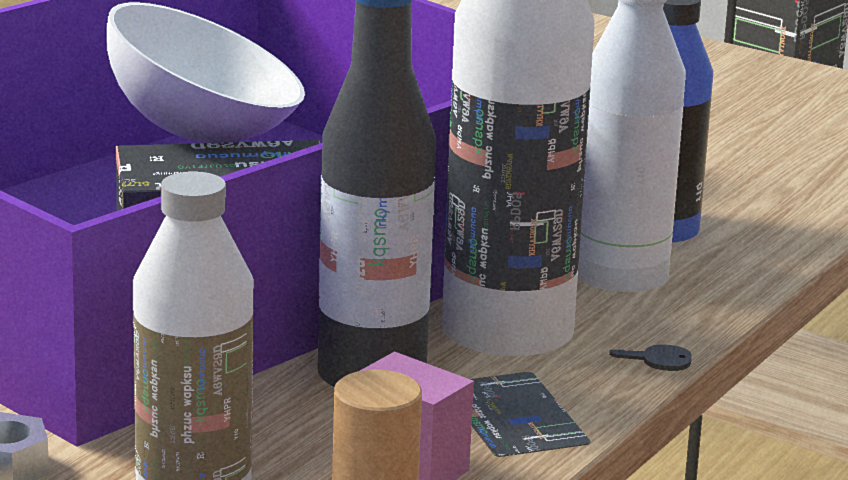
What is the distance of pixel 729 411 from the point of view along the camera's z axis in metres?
2.539

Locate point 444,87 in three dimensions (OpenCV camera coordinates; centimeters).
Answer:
(1.3, -9.7, 157.1)

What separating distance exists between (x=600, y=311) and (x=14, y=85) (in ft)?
1.313

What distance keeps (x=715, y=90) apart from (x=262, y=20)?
1.122ft

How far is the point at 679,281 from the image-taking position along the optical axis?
1.477m

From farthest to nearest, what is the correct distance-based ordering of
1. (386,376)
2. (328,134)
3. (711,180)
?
(711,180)
(328,134)
(386,376)

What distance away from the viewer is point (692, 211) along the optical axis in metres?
1.529

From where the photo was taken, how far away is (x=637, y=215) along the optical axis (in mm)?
1441

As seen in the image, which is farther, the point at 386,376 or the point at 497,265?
the point at 497,265

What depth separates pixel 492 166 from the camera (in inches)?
52.51

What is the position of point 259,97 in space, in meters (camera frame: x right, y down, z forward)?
(-0.100, -0.087, 1.495)

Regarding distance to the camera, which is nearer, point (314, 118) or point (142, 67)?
point (142, 67)

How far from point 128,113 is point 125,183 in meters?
0.245

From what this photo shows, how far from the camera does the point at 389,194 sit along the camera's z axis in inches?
50.42

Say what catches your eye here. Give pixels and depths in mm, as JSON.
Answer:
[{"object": "bottle", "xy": [193, 341], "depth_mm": 1161}, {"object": "bowl", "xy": [202, 65], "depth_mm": 1507}]

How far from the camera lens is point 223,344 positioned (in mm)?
1167

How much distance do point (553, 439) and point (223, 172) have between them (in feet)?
0.851

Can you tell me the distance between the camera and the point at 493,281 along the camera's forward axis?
1.360 metres
